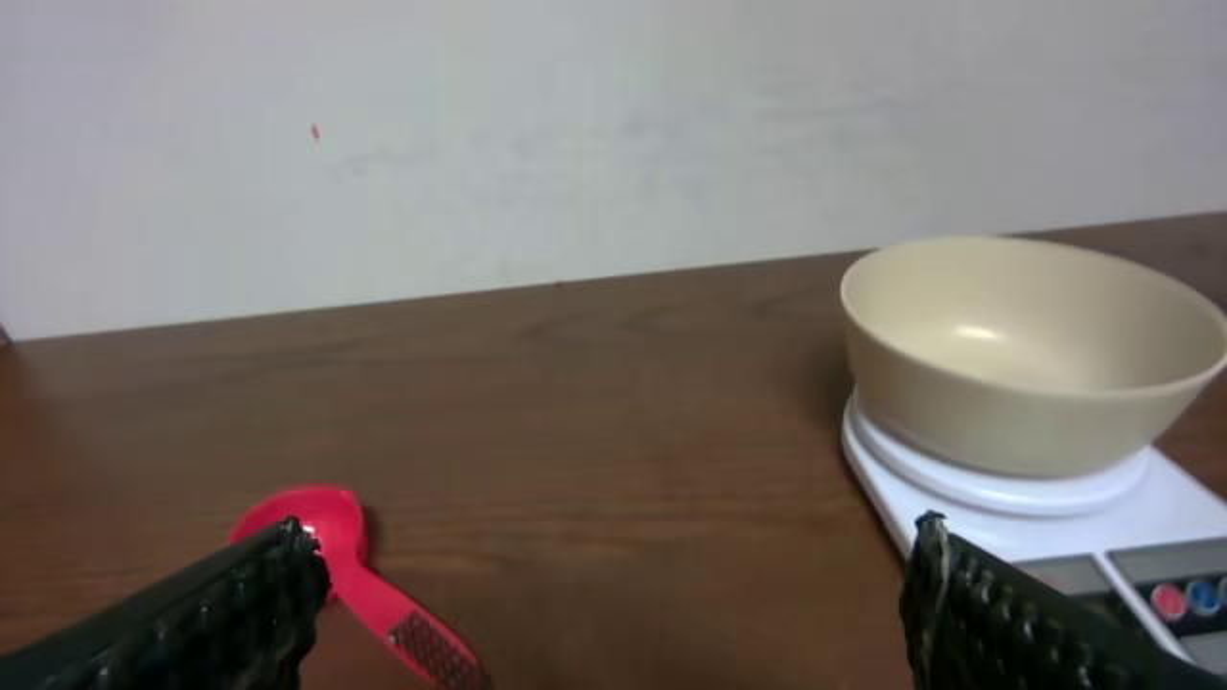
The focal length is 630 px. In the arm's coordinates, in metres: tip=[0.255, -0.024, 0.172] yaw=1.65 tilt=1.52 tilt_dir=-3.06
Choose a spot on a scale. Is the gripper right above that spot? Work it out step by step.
Scale: at (1114, 533)
Where the gripper would land: below the picture
Gap right in the picture ≈ 0.215 m
Gap up in the picture ≈ 0.137 m
Picture right, in the arm's axes = (cos(yaw), sin(yaw)) = (cos(1.65), sin(1.65)) = (-0.079, 0.997)
Picture up, in the arm's axes = (-sin(yaw), cos(yaw)) = (-0.997, -0.079)
Move = gap right × picture right + gap up × picture up = 0.215 × (-0.079, 0.997) + 0.137 × (-0.997, -0.079) = (-0.154, 0.204) m
New position = tip + move = (0.255, -0.024) + (-0.154, 0.204) = (0.101, 0.180) m
Length of the move = √((-0.154)² + 0.204²) = 0.256 m
Lined up (within 0.02 m)? 0.256 ≥ 0.02, so no
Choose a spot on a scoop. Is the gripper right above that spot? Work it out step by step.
Scoop: at (432, 650)
Where the gripper would land: below the picture
Gap right in the picture ≈ -0.093 m
Gap up in the picture ≈ 0.103 m
Picture right, in the arm's axes = (cos(yaw), sin(yaw)) = (cos(1.65), sin(1.65)) = (-0.079, 0.997)
Picture up, in the arm's axes = (-sin(yaw), cos(yaw)) = (-0.997, -0.079)
Move = gap right × picture right + gap up × picture up = -0.093 × (-0.079, 0.997) + 0.103 × (-0.997, -0.079) = (-0.095, -0.101) m
New position = tip + move = (0.255, -0.024) + (-0.095, -0.101) = (0.160, -0.125) m
Length of the move = √((-0.095)² + (-0.101)²) = 0.139 m
Lined up (within 0.02 m)? 0.139 ≥ 0.02, so no
